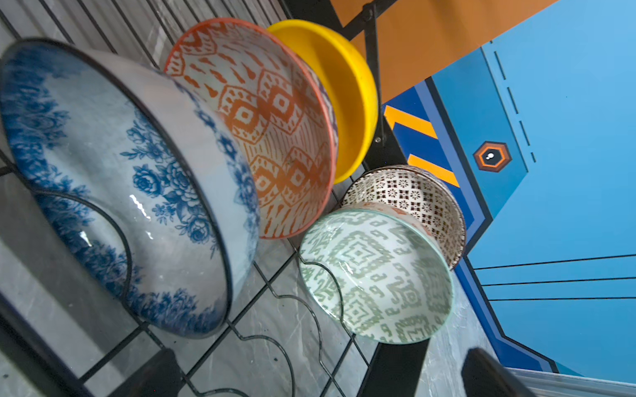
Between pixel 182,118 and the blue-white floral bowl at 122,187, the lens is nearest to pixel 182,118.
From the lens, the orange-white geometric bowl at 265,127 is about 20.5 centimetres away.
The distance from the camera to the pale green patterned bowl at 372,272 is 26.0 centimetres.
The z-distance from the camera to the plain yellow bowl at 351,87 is 17.9 centimetres.
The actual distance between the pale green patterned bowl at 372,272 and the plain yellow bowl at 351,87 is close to 15.7 centimetres.
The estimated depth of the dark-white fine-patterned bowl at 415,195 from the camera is 23.9 centimetres.
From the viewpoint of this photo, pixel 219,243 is 8.9 centimetres away.
